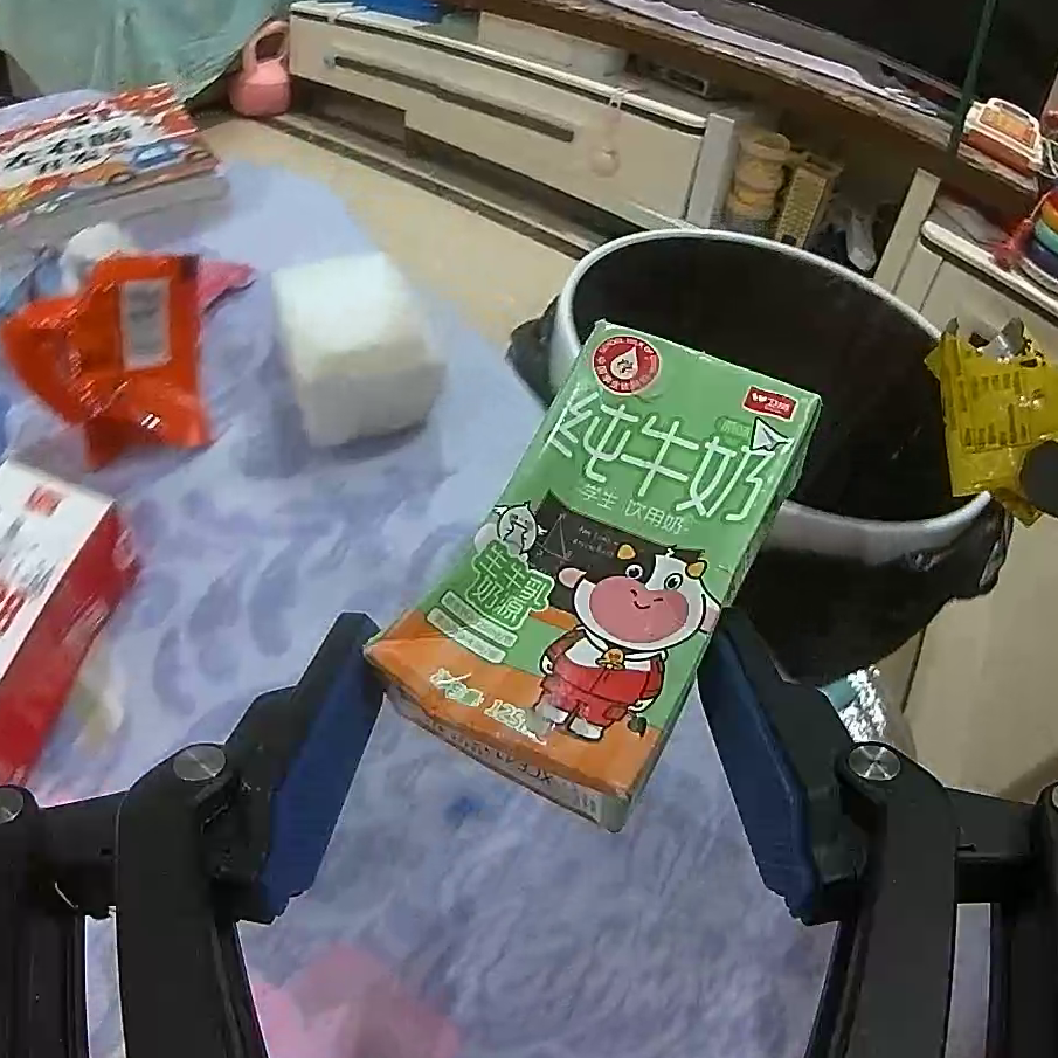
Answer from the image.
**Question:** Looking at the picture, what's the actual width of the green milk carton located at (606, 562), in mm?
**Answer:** 41 millimetres

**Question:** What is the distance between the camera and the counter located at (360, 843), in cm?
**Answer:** 15.5 centimetres

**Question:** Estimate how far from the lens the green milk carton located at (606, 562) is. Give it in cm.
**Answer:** 11.2 centimetres

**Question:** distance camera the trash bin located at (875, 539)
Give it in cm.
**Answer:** 21.2 centimetres

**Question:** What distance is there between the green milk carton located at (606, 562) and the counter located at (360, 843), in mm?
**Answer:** 105 millimetres

